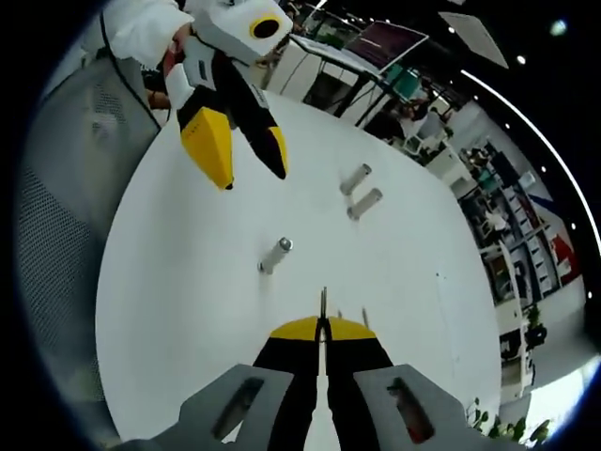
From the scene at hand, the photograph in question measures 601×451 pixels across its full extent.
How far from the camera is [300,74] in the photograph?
1526 mm

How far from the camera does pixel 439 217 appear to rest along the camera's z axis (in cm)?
56.7

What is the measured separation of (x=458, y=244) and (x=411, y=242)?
0.35m

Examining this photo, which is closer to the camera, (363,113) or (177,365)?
(177,365)

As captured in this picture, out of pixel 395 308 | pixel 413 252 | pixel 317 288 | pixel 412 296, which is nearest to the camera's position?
pixel 317 288

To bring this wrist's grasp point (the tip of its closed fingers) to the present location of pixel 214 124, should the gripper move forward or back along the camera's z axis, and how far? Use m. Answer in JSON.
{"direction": "back", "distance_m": 0.037}

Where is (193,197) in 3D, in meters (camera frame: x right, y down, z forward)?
(-0.146, -0.039, 0.209)

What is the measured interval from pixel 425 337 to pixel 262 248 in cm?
32.2

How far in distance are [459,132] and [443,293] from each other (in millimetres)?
5794

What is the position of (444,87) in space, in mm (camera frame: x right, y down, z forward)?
(3568, -3862, 3451)

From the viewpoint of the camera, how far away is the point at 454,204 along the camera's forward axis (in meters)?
0.80

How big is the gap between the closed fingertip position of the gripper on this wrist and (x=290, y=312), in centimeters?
8.7

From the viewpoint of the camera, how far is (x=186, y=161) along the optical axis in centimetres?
22.5

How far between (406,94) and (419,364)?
6.342 feet

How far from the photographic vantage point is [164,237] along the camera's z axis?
0.557ft

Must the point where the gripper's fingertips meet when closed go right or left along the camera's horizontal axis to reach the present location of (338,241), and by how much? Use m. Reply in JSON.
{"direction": "right", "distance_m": 0.033}

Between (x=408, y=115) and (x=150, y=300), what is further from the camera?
(x=408, y=115)

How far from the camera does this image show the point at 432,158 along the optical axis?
2908mm

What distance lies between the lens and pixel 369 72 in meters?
0.44

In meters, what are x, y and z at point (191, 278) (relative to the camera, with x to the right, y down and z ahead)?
(-0.122, 0.049, 0.168)

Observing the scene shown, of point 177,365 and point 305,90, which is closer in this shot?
point 177,365

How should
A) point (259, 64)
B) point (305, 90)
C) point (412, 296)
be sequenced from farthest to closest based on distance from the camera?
point (259, 64) → point (305, 90) → point (412, 296)

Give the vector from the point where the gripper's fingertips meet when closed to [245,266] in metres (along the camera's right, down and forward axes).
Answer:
(-0.078, -0.022, 0.079)

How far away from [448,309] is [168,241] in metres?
0.53

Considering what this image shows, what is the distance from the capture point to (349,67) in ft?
1.42

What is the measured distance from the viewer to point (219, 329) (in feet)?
0.52

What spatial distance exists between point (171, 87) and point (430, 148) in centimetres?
373.4
